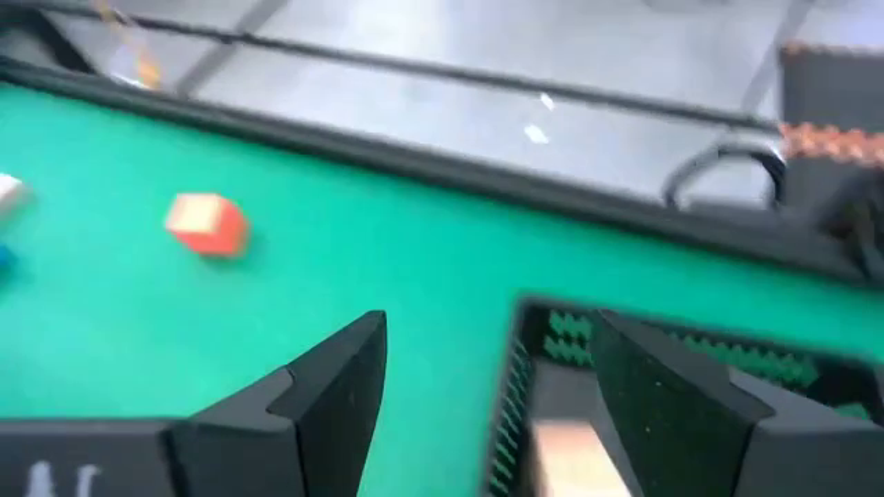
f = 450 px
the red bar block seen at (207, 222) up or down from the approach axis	Down
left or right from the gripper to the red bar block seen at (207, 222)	Left
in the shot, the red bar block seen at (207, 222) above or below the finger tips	Above
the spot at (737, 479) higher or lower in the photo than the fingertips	Lower
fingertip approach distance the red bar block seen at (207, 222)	7 inches
